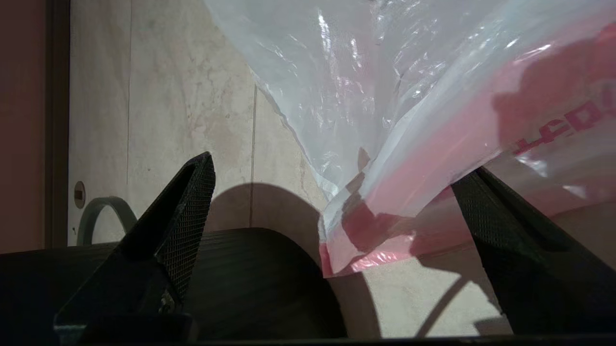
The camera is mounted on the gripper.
Need to know the nearer one: the spot at (301, 286) or the spot at (51, 159).
the spot at (301, 286)

Quick one: depth of the spot at (32, 23)?
approximately 64.6 cm

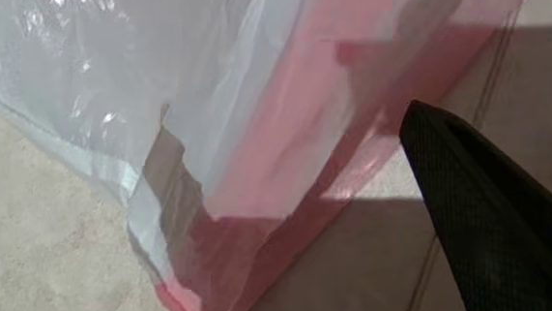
Need to know the nearer one: the spot at (62, 256) or the spot at (208, 309).
the spot at (208, 309)

Quick one: depth of the spot at (49, 208)?
approximately 25.4 cm

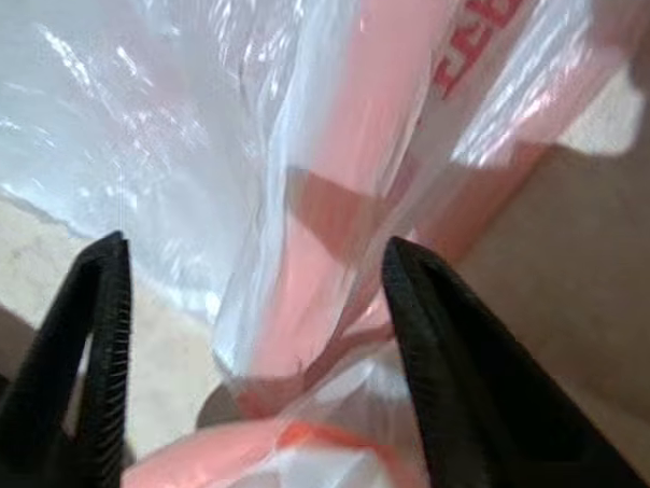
Quick one: depth of the spot at (138, 107)?
approximately 28.3 cm

